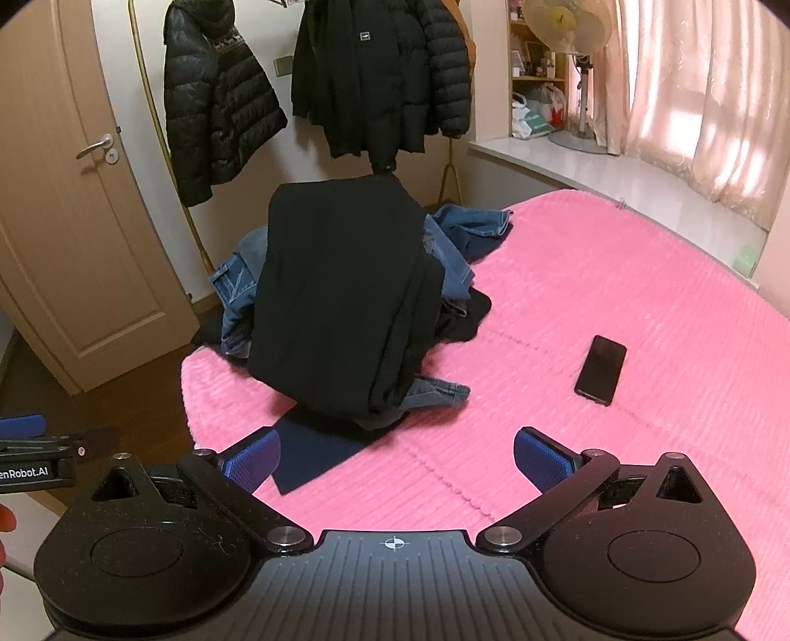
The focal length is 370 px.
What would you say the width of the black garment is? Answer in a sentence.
That'd be about 28.6cm.
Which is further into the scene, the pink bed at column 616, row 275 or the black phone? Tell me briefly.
the pink bed
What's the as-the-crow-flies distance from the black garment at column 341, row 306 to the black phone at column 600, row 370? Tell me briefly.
Roughly 49.3cm.
